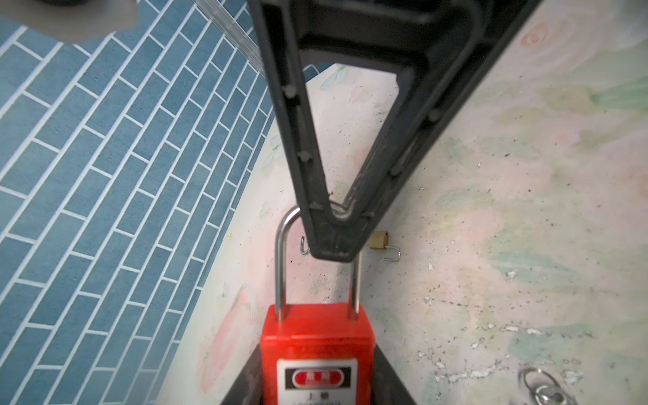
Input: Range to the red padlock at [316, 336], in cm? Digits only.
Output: 7.7
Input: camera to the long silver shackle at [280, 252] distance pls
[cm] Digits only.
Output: 9.0
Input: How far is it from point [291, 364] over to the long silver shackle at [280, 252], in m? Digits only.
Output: 0.036
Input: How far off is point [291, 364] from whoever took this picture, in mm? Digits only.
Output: 76
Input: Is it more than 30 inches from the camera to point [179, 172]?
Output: No.
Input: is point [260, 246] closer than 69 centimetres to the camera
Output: Yes.
